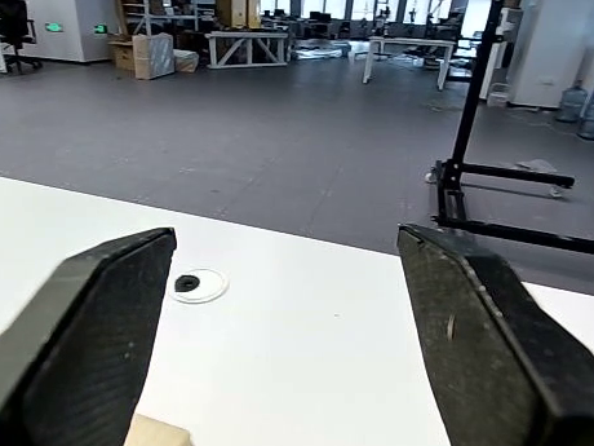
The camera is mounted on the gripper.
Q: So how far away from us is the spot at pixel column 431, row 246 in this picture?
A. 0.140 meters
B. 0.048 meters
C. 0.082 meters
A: C
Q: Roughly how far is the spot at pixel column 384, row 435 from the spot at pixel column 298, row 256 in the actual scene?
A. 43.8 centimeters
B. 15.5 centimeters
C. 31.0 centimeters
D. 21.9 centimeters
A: D
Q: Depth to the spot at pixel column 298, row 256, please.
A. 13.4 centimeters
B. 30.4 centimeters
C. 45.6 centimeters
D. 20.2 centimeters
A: C
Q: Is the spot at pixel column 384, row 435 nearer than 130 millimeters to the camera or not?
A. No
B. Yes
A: A
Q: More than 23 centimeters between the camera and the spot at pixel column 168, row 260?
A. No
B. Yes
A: A
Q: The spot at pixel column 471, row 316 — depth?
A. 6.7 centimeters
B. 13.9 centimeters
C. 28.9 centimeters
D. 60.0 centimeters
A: A
